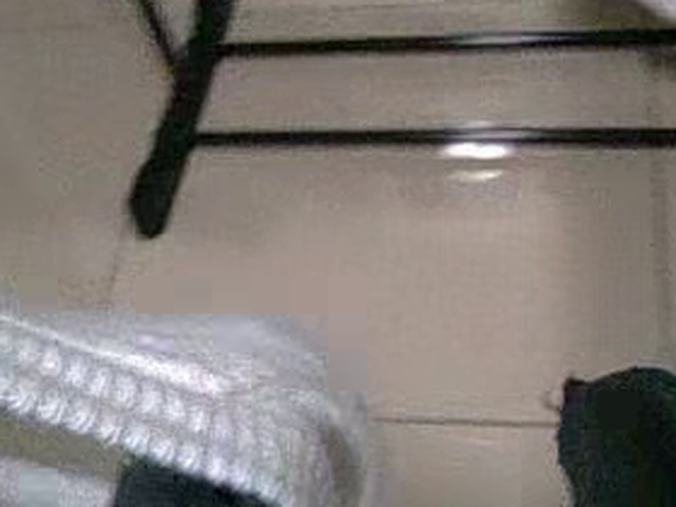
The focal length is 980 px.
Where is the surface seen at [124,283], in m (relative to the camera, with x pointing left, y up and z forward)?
(0.210, -0.030, 0.962)

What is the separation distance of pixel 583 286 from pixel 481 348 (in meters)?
0.108

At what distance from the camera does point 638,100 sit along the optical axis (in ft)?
3.155

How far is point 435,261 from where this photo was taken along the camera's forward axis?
0.900 m

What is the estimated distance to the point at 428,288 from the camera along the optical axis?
88.7 cm

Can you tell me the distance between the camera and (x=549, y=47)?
3.326 feet

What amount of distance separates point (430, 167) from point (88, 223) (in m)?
0.357

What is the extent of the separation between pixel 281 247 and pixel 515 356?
0.830 feet

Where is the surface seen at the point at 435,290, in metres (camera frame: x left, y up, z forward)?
(-0.089, -0.034, 0.884)

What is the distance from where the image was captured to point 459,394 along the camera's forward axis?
82.6 cm

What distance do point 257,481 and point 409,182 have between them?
2.929 feet

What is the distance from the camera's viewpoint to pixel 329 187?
972 mm

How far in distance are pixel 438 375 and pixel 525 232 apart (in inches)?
6.39

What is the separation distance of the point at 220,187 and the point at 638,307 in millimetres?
431

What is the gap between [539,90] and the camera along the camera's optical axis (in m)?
0.989

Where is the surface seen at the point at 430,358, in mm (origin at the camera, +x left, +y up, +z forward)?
(-82, -93, 850)

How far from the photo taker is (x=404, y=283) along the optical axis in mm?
894

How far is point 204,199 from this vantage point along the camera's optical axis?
998 millimetres
